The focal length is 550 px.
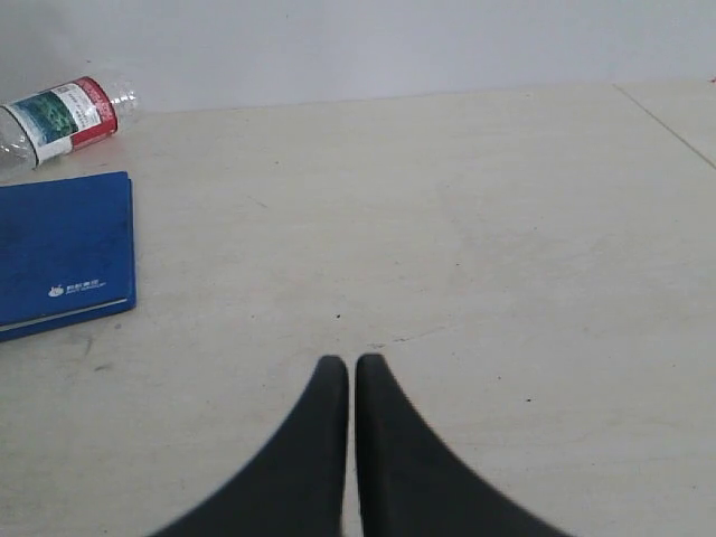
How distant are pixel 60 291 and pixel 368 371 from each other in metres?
0.34

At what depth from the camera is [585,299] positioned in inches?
14.60

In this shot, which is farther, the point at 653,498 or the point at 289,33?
the point at 289,33

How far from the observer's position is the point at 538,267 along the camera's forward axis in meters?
0.40

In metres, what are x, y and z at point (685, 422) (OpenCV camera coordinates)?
(0.173, 0.093, 0.293)

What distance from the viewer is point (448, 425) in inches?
11.71

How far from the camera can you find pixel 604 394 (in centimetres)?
31.0

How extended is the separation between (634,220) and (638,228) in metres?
0.01

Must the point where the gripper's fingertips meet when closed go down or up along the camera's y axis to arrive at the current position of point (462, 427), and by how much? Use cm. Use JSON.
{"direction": "down", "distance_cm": 6.6}

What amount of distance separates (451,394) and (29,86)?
57.3 centimetres

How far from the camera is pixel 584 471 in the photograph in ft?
0.90

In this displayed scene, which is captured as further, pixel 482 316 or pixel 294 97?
pixel 294 97

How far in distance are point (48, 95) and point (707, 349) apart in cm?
59.5

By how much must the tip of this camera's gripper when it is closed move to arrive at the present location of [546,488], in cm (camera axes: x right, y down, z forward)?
(9.2, 8.5, 14.8)

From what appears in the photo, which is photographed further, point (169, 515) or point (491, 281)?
point (491, 281)

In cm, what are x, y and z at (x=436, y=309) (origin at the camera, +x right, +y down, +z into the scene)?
(5.4, 4.3, 36.9)

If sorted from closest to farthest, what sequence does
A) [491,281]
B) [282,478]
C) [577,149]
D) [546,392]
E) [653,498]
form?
[282,478], [653,498], [546,392], [491,281], [577,149]

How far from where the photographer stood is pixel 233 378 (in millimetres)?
330

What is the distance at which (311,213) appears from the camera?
47.1cm

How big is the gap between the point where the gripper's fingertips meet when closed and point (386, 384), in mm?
20

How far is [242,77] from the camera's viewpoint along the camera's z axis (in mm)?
625

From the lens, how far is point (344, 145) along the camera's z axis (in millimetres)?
569

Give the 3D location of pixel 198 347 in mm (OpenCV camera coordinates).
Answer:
(-100, 65, 351)

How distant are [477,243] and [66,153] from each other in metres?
0.43

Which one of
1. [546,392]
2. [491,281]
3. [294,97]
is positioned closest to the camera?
[546,392]

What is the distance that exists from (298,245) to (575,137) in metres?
0.32

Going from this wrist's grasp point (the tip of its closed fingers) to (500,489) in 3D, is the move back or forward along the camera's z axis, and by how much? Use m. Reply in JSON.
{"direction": "forward", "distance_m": 0.148}
